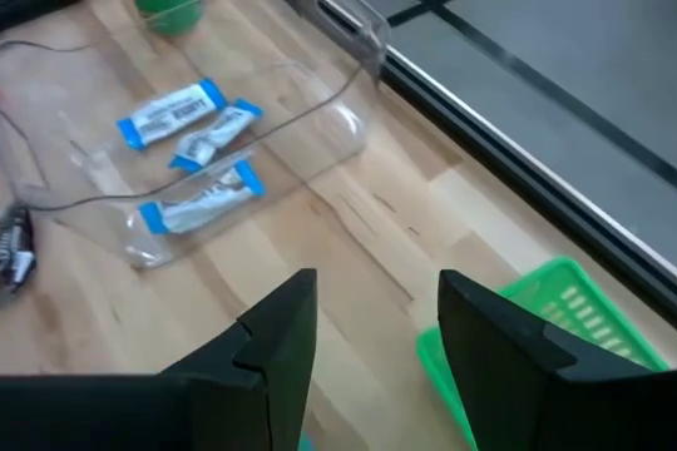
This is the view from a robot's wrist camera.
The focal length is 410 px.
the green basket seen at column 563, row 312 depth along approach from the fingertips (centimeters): 12.5
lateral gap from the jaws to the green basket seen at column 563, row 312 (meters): right 0.125
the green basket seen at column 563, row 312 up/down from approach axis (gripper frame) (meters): down 0.088
